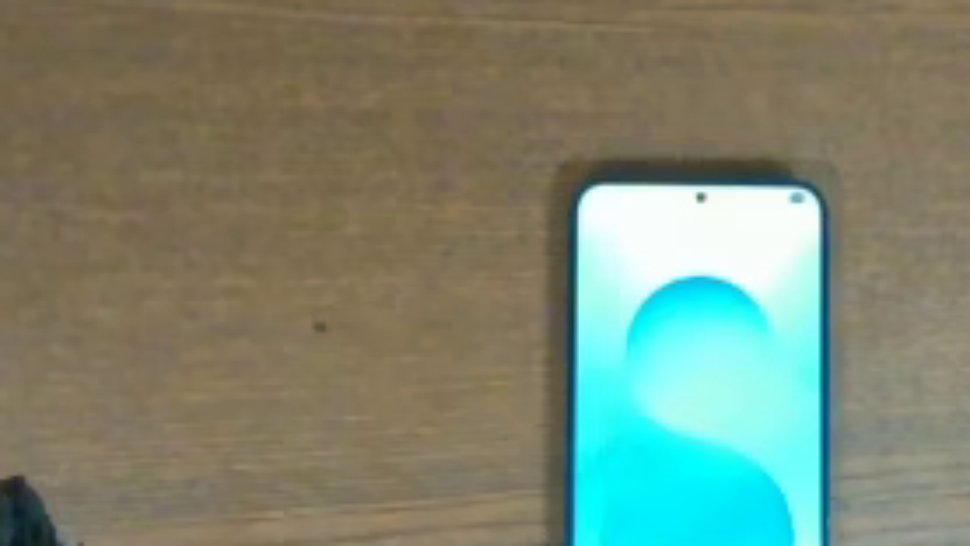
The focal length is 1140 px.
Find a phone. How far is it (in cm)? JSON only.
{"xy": [702, 253], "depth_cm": 33.1}
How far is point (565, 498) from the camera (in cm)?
32.4
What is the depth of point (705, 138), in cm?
34.4
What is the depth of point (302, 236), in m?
0.327
